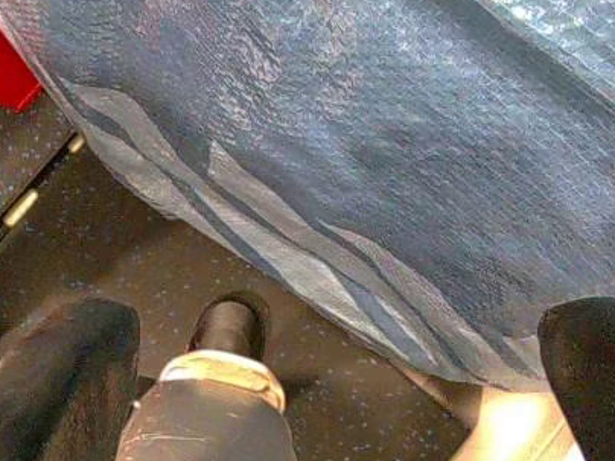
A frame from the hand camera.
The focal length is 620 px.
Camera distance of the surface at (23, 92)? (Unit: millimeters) ~553mm
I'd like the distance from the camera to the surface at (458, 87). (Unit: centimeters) ~12.6cm
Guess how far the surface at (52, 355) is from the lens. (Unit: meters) ~0.070m
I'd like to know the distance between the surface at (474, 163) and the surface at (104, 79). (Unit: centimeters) ~15.3cm
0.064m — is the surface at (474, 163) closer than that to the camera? No
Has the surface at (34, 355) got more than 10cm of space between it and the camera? No
